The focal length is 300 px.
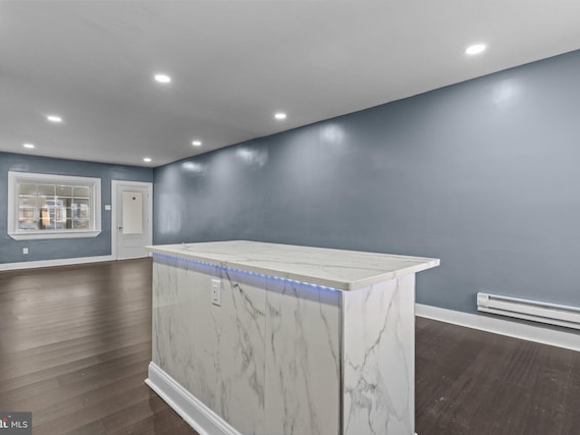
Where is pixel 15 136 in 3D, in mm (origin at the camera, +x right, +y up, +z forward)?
(-4704, 1397, 5035)

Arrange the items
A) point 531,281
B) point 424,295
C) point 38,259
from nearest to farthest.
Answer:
point 531,281, point 424,295, point 38,259

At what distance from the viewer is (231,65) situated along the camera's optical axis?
2761 mm

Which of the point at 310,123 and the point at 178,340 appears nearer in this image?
the point at 178,340

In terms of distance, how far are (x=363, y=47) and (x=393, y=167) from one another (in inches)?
61.8

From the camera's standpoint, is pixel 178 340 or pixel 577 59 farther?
pixel 577 59

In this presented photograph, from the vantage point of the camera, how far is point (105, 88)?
10.5 ft

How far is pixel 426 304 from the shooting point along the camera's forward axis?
346 cm

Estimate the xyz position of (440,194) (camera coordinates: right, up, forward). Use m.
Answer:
(1.68, 0.26, 3.31)

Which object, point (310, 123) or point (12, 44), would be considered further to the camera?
point (310, 123)

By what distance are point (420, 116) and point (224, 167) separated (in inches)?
153

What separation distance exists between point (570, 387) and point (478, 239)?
4.56 ft

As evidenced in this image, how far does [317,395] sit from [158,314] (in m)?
1.38

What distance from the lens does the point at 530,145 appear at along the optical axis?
278 cm

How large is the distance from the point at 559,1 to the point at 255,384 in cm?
300

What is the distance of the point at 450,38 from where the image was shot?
2354 mm

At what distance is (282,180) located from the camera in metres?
4.92

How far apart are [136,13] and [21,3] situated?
27.4 inches

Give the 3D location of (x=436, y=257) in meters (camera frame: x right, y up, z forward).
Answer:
(1.64, -0.45, 3.34)

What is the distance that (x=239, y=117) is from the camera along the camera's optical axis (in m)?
4.23

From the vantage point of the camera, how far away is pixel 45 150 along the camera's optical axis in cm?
611

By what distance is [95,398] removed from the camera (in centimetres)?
190

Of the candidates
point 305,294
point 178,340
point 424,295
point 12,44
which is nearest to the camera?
point 305,294
